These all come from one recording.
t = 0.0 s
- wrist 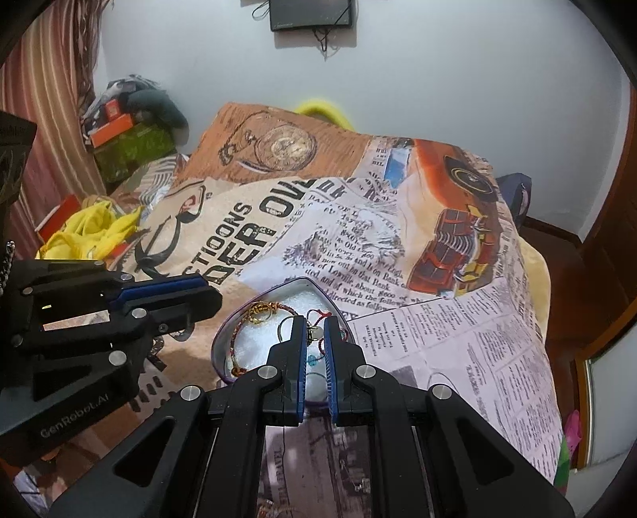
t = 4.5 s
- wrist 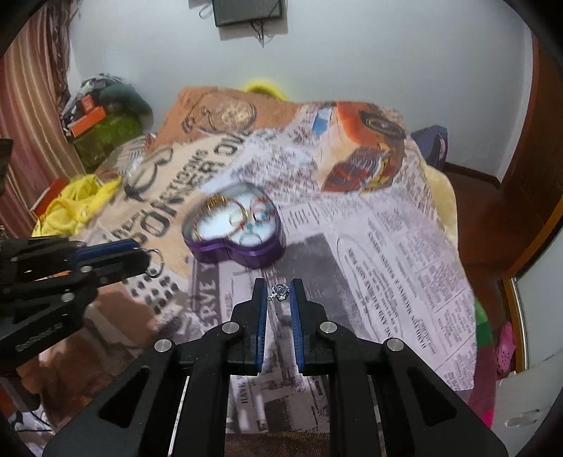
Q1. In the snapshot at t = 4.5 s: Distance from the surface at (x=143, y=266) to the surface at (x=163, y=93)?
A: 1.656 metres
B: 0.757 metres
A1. A

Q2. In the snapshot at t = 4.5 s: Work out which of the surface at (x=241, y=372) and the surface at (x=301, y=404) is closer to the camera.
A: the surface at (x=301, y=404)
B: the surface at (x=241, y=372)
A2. B

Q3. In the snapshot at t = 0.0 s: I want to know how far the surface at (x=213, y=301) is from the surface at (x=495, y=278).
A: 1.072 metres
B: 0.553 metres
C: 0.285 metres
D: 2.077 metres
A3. C

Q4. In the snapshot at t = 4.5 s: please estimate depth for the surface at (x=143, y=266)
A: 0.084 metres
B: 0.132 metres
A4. B

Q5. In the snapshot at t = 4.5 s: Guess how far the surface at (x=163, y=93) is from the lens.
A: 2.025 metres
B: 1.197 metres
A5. B

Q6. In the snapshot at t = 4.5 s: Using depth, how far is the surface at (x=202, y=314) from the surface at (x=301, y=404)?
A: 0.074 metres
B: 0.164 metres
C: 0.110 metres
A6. C

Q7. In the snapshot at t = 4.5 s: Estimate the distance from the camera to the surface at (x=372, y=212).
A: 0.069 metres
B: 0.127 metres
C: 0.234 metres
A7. C

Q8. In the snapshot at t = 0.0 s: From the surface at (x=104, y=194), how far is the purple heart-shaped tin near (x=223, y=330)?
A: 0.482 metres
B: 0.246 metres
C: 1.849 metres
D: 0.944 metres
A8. C

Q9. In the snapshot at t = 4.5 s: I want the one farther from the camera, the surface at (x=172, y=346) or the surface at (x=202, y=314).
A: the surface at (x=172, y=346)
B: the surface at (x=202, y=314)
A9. B

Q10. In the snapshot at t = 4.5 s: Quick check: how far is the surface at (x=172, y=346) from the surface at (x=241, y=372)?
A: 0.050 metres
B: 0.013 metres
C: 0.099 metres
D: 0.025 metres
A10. D

